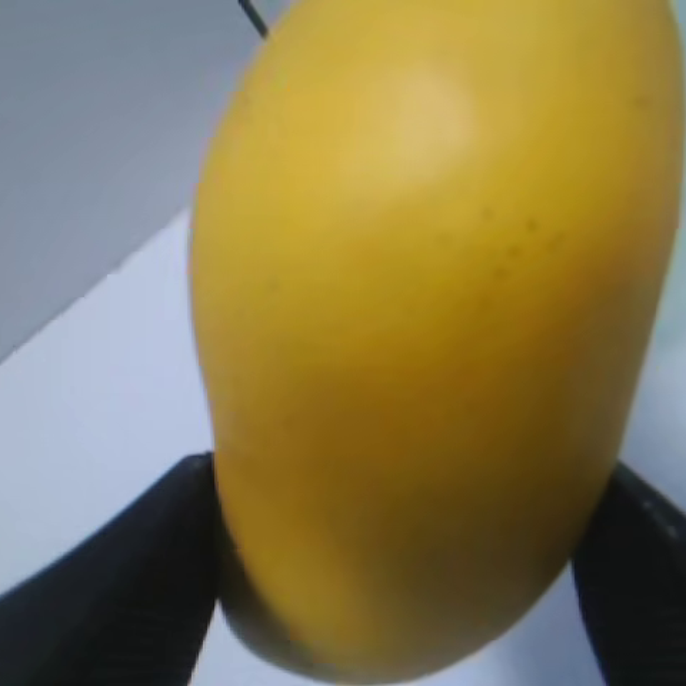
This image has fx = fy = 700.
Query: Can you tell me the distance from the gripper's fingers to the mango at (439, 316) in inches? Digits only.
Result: 2.4
